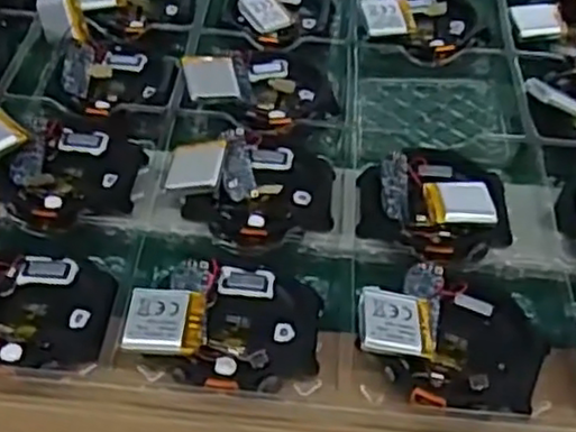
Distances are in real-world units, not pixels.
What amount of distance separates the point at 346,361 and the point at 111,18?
20.2cm

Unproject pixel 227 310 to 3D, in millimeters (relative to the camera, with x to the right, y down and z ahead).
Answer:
(-20, 31, 243)

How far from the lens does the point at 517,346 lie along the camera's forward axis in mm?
238

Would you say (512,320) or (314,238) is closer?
(512,320)

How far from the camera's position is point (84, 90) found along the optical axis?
1.015ft

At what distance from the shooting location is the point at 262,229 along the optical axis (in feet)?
0.863

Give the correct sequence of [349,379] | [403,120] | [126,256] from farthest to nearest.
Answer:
[403,120]
[126,256]
[349,379]

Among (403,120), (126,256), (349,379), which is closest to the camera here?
(349,379)

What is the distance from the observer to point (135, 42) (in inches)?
13.03

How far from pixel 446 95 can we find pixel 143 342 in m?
0.183

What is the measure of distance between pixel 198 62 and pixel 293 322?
0.409ft

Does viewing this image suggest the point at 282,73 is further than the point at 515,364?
Yes

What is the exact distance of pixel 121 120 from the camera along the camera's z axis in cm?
29.8

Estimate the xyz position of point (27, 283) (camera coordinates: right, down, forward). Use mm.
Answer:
(-88, 23, 247)

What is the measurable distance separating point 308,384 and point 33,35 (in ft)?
0.647

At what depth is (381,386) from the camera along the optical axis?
232 mm

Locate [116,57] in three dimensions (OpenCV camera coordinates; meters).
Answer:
(-0.076, -0.070, 0.326)

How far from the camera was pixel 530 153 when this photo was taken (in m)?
0.290

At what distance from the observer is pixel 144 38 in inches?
13.12

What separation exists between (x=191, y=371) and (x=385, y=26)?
7.56 inches

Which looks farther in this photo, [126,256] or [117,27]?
[117,27]

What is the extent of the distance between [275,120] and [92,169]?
7.5 centimetres

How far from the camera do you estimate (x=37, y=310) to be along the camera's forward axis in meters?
0.241
